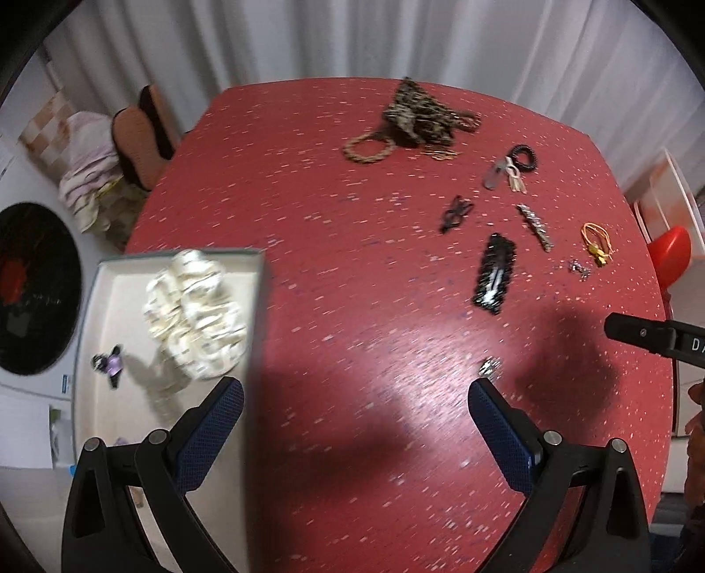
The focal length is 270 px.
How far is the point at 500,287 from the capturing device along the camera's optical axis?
21.5 centimetres

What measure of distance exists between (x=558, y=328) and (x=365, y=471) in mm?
215

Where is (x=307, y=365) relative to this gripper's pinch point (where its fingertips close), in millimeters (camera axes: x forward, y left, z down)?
(70, 36, 13)

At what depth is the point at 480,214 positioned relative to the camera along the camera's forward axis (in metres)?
0.25

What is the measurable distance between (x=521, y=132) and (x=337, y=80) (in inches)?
12.65

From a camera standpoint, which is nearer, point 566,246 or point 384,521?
point 384,521

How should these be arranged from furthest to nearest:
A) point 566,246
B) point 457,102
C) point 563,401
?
point 457,102
point 566,246
point 563,401

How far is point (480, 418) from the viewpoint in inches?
3.75

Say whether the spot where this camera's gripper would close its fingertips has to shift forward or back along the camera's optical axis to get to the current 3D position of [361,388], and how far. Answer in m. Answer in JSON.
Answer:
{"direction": "forward", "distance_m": 0.064}

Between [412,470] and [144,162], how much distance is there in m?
0.75

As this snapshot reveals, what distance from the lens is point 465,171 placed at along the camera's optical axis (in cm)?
27.1

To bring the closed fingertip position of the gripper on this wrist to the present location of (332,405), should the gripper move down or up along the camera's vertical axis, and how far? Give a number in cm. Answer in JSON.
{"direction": "down", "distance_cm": 4.1}

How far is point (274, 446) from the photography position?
17.9 centimetres

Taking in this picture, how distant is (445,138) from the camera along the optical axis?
275 mm

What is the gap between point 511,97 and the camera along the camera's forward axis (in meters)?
0.46

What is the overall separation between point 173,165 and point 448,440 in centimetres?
45.4

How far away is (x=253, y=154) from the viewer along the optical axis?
282 millimetres

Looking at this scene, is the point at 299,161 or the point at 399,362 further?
the point at 299,161

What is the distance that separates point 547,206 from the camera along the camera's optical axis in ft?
0.85

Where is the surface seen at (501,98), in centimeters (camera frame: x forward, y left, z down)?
(47.9, -37.8, -52.7)

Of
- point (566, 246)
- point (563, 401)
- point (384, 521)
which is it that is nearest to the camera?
point (384, 521)

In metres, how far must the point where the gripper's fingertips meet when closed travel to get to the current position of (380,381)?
0.07

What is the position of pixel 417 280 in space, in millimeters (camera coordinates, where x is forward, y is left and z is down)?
(224, -52, -18)

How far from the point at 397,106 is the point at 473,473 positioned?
381 mm

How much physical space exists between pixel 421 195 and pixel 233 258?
0.617 feet

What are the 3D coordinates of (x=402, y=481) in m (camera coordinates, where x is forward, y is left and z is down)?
(0.170, -0.035, 0.135)

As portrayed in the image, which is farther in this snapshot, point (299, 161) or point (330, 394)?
point (299, 161)
